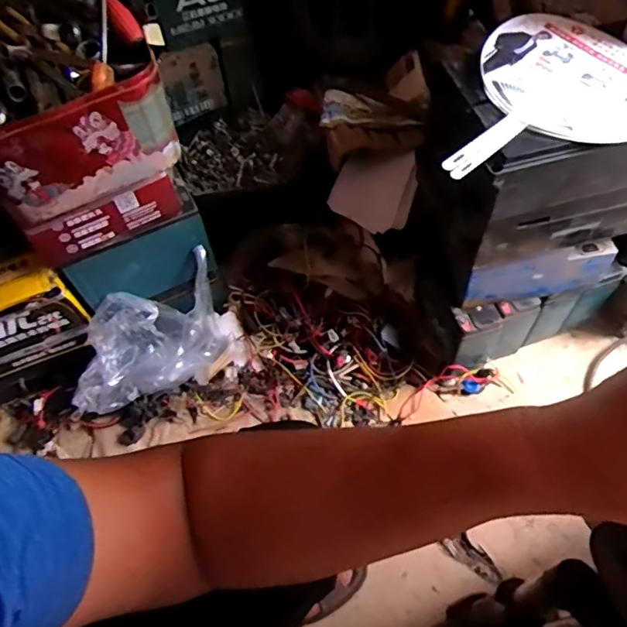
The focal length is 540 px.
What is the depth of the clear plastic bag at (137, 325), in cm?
91.3
